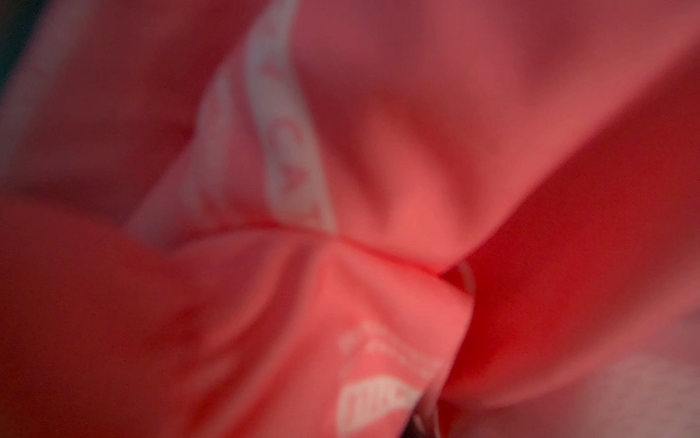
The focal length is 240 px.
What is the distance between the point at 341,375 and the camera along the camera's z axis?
0.08 meters

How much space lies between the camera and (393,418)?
0.06 metres

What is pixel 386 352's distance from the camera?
0.09m

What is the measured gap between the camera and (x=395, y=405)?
9.0 centimetres

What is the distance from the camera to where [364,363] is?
0.248 ft

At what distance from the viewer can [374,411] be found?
0.06m

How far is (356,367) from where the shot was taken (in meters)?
0.07
